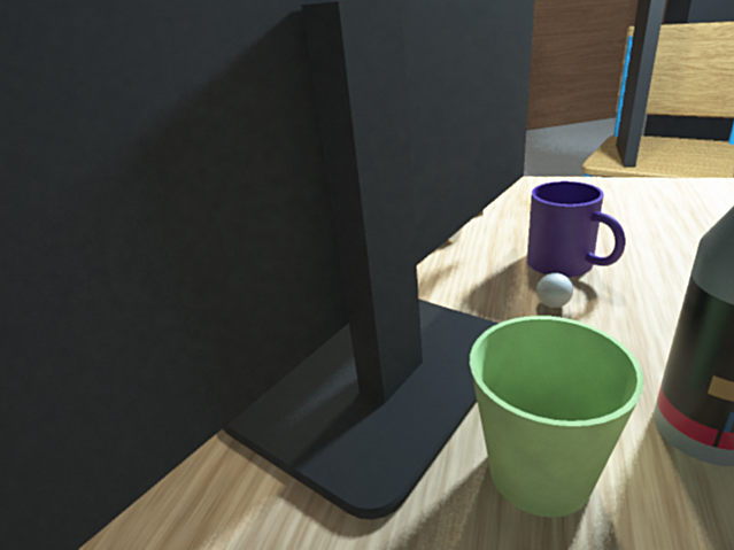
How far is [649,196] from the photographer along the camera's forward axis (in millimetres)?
667

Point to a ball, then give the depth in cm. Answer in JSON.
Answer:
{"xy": [555, 291], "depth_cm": 45.4}

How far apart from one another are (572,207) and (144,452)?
0.418 metres

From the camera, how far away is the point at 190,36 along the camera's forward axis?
21.1 centimetres

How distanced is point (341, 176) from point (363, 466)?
190mm

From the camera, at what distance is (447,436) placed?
13.56 inches

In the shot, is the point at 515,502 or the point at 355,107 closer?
the point at 355,107

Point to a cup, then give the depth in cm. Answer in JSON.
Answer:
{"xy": [554, 388], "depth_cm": 32.6}

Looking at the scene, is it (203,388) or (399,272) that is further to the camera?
(399,272)

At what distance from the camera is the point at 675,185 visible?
691 millimetres

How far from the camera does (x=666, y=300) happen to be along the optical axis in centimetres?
46.6

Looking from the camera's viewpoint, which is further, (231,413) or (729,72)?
(729,72)

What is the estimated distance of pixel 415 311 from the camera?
0.379 metres

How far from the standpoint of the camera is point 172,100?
211 mm

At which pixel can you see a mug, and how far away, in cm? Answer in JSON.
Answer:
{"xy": [569, 229], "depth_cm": 49.0}

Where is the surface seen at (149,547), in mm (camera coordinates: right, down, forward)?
(-135, 169, 305)

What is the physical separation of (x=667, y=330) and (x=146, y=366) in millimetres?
417

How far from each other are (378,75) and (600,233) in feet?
1.390

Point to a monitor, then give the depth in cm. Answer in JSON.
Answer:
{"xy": [239, 240], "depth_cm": 25.9}

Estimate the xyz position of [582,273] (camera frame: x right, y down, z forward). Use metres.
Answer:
(0.228, -0.001, 0.518)

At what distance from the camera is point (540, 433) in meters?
0.246
